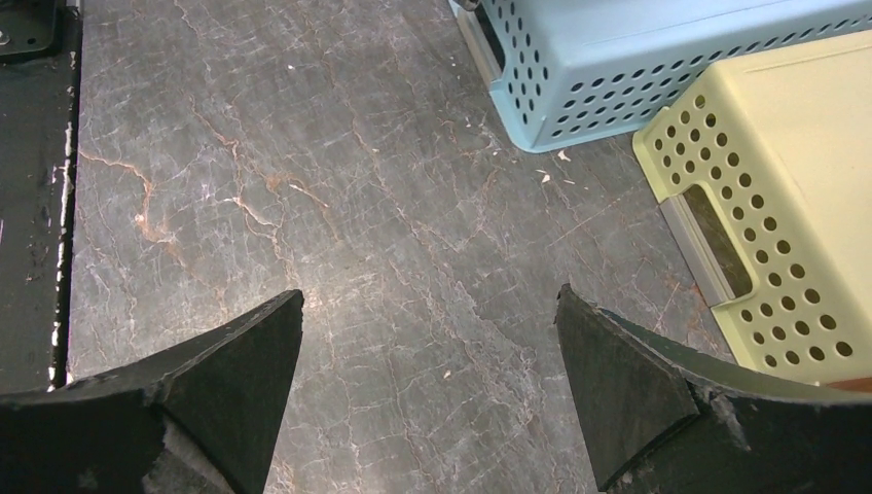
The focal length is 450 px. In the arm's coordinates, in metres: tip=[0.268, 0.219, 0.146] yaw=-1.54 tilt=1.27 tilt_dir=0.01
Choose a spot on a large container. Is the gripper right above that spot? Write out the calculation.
Large container: at (755, 151)
Spot straight below the gripper: (416, 359)
Error right in the picture ≈ 0.191 m
Error up in the picture ≈ 0.105 m
Picture right, in the arm's axes = (cos(yaw), sin(yaw)) = (cos(-1.54), sin(-1.54)) = (0.031, -1.000)
Picture up, in the arm's axes = (-sin(yaw), cos(yaw)) = (1.000, 0.031)
Move = error right * picture right + error up * picture up = 0.191 * (0.031, -1.000) + 0.105 * (1.000, 0.031) = (0.111, -0.188) m
Target = tip + move = (0.268, 0.219) + (0.111, -0.188) = (0.379, 0.031) m
Distance to move = sqrt(0.111^2 + (-0.188)^2) = 0.218 m
Lined up (within 0.02 m)? 0.218 >= 0.02, so no
